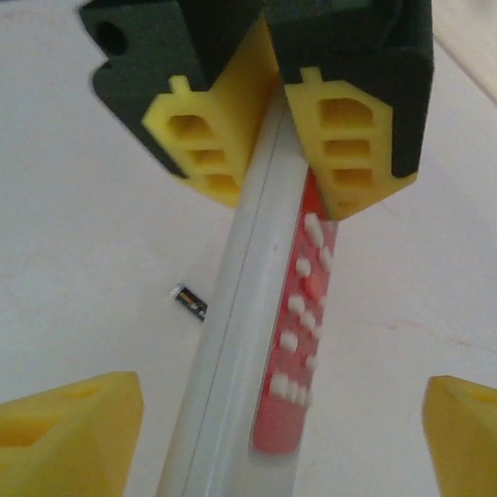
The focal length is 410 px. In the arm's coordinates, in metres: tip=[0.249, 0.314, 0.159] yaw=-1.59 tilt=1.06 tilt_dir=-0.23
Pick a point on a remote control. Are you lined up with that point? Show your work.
Remote control: at (259, 342)
Where the gripper would land if lowered vertically: (283, 394)
Error right in the picture ≈ -0.012 m
Error up in the picture ≈ 0.005 m
Picture right, in the arm's axes = (cos(yaw), sin(yaw)) = (cos(-1.59), sin(-1.59)) = (-0.019, -1.000)
Picture up, in the arm's axes = (-sin(yaw), cos(yaw)) = (1.000, -0.019)
Move = error right × picture right + error up × picture up = -0.012 × (-0.019, -1.000) + 0.005 × (1.000, -0.019) = (0.005, 0.012) m
Goal = tip + move = (0.249, 0.314) + (0.005, 0.012) = (0.254, 0.326) m
Length of the move = √(0.005² + 0.012²) = 0.013 m
Lined up (within 0.02 m)? 0.013 < 0.02, so yes
